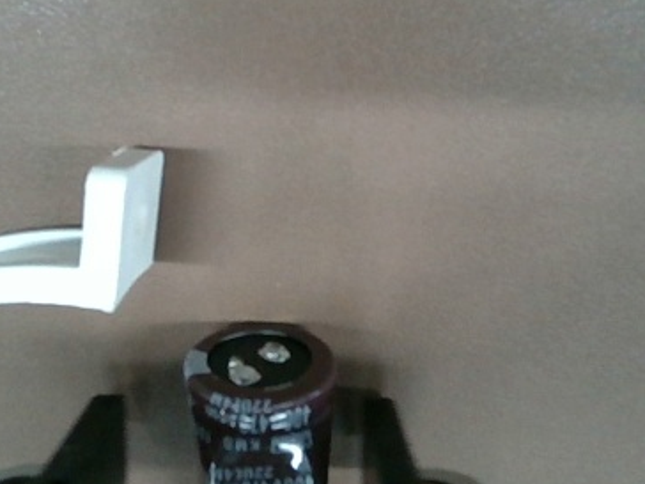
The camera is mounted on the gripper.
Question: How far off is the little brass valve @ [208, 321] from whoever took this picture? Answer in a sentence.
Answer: There isn't a little brass valve in this view.

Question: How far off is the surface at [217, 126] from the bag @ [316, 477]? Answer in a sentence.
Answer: I can't see the bag here.

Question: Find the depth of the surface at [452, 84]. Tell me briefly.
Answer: Depth: 133 millimetres.

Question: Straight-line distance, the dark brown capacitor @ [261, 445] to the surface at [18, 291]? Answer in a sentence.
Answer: It's about 53 millimetres.

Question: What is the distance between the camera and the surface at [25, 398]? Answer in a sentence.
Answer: It's about 159 millimetres away.

